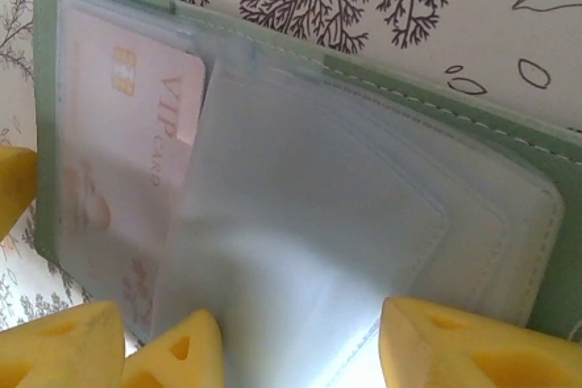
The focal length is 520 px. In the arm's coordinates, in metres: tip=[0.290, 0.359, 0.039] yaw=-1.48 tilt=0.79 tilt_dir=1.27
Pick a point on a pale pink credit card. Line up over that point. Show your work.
Pale pink credit card: pixel (129, 88)
Where the gripper would land: (316, 284)
Error right in the image ≈ -0.057 m
Error up in the image ≈ 0.038 m
Image right, in the arm's axes = (cos(yaw), sin(yaw)) = (cos(-1.48), sin(-1.48)) = (0.091, -0.996)
Image up, in the arm's axes = (-sin(yaw), cos(yaw)) = (0.996, 0.091)
Move = error right × image right + error up × image up = -0.057 × (0.091, -0.996) + 0.038 × (0.996, 0.091) = (0.033, 0.060) m
New position = tip + move = (0.290, 0.359) + (0.033, 0.060) = (0.323, 0.419) m
Distance to move = √(0.033² + 0.060²) = 0.068 m
Lined up to begin with (within 0.02 m)? 0.068 ≥ 0.02, so no
